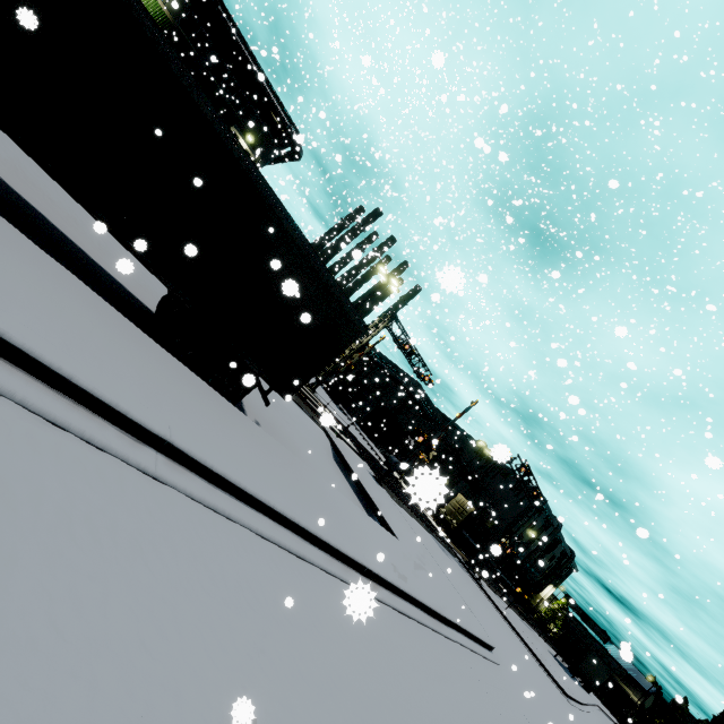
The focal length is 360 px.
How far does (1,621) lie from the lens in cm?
199

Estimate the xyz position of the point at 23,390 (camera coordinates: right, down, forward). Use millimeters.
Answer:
(-3031, 258, 3238)

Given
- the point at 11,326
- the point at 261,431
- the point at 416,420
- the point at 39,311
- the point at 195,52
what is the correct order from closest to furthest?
the point at 11,326 → the point at 39,311 → the point at 261,431 → the point at 195,52 → the point at 416,420

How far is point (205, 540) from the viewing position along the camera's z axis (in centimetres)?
400

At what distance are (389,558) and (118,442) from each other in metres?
7.80

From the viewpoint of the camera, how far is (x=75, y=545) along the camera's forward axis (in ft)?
8.76

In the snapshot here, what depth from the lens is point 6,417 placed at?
299cm

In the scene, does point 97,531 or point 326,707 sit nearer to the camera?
point 97,531

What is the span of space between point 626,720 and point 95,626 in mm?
99622

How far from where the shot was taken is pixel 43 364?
3.48 m

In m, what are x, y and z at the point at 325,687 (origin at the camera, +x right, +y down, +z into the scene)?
(-0.40, 3.50, 3.89)

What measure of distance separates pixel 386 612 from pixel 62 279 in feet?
26.2

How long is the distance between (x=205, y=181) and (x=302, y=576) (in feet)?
22.9

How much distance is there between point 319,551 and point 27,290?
18.4 feet

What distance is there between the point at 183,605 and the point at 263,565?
5.35 feet

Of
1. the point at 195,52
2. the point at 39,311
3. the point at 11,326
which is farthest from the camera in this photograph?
the point at 195,52

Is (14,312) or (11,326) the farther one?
(14,312)

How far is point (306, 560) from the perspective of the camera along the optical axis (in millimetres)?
5742

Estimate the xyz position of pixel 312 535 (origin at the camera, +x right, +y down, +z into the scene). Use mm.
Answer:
(-839, 2961, 6172)

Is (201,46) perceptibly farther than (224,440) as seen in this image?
Yes

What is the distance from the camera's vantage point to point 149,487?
390 centimetres

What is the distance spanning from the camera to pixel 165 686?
2.48 m

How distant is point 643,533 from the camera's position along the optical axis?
20.8ft
